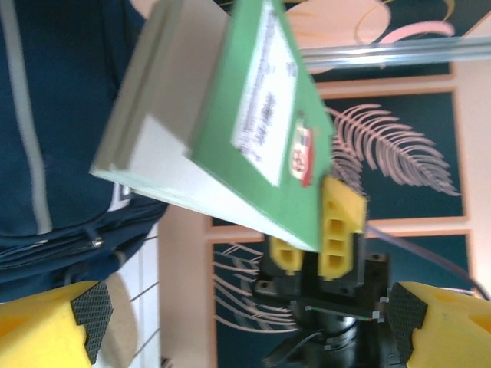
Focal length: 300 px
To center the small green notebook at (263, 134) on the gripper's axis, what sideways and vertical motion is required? right: 0.6 centimetres, up: 3.8 centimetres
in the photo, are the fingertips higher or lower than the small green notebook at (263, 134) lower
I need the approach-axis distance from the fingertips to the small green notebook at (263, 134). 4.5 centimetres
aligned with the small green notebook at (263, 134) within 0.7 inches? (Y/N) N
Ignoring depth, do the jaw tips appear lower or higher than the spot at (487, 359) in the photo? higher
